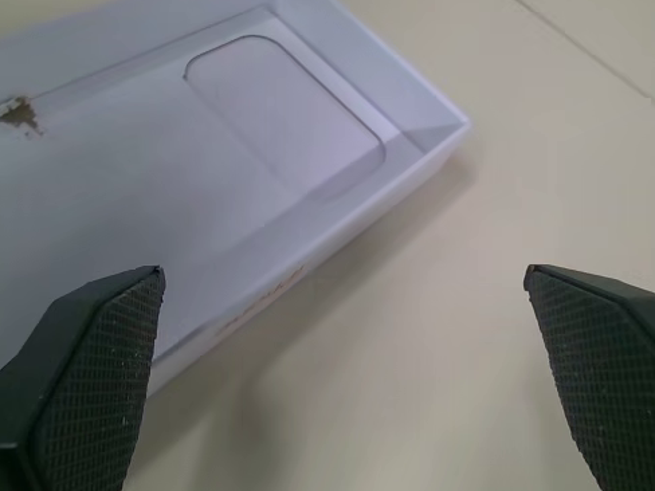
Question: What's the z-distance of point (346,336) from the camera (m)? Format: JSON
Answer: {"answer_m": 0.166}

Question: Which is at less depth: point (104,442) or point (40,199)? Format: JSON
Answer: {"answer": "point (104,442)"}

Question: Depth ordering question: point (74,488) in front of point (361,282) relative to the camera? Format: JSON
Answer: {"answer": true}

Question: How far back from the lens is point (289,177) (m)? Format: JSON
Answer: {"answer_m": 0.195}

